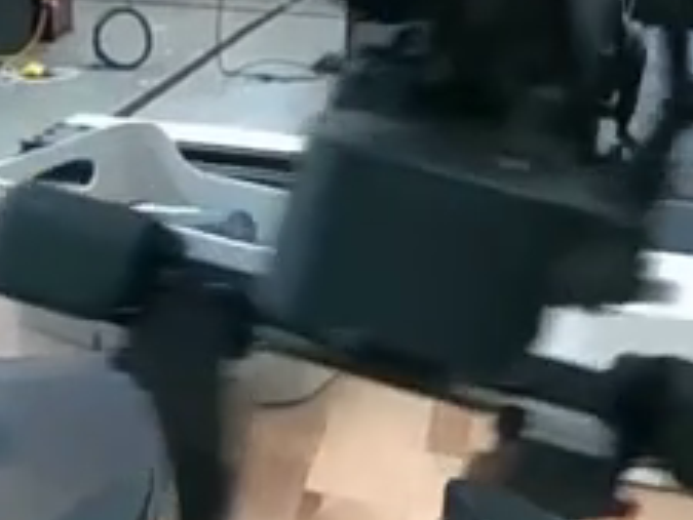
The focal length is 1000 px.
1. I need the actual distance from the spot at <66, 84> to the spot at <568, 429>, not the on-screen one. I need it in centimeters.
433.3 cm
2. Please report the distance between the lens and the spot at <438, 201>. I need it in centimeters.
17.9 cm
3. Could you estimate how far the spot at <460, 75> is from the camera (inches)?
8.3 in
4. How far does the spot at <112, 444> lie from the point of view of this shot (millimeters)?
345 mm
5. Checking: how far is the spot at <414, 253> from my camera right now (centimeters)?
18.2 cm
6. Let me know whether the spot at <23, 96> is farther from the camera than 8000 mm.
no
